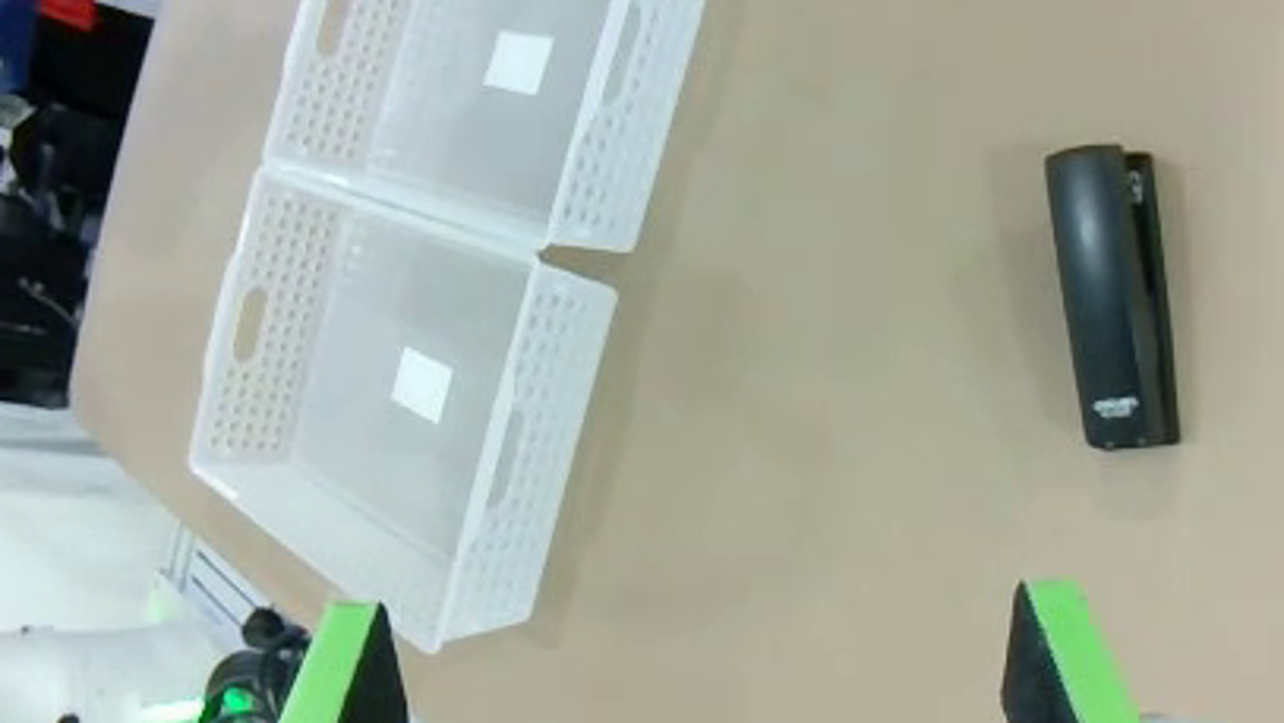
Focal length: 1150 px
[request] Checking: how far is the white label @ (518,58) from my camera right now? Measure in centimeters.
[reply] 69.0 cm
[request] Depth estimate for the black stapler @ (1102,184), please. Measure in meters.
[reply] 0.407 m
